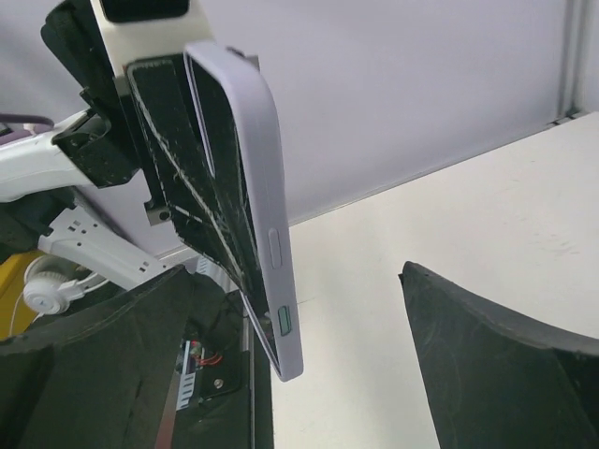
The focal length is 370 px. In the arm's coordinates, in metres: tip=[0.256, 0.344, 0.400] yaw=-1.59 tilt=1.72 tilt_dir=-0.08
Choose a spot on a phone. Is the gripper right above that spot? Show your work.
Phone: at (251, 187)
Going straight down, the gripper lands: below the image
Gap right in the image ≈ 0.006 m
Gap up in the image ≈ -0.011 m (as if seen from straight overhead; perspective puts the point's pixel above the landing spot)
Image right, in the arm's axes = (cos(yaw), sin(yaw)) = (cos(-1.59), sin(-1.59)) = (-0.019, -1.000)
Image up, in the arm's axes = (-sin(yaw), cos(yaw)) = (1.000, -0.019)
Move = gap right * image right + gap up * image up = 0.006 * (-0.019, -1.000) + (-0.011) * (1.000, -0.019) = (-0.011, -0.006) m
Goal = tip + move = (0.256, 0.344) + (-0.011, -0.006) = (0.245, 0.338) m
Length of the move = sqrt((-0.011)^2 + (-0.006)^2) = 0.013 m
Lined up (within 0.02 m)? 0.013 < 0.02, so yes
